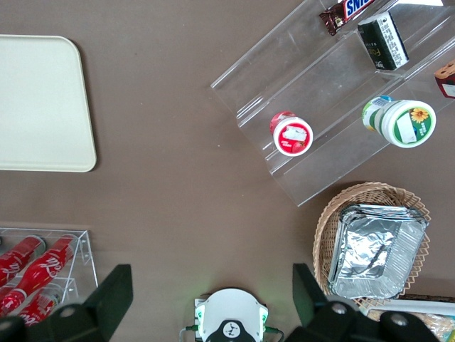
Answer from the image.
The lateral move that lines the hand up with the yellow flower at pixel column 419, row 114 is 22.5cm to the right.
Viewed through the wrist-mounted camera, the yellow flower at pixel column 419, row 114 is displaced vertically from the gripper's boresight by 9.8cm up.
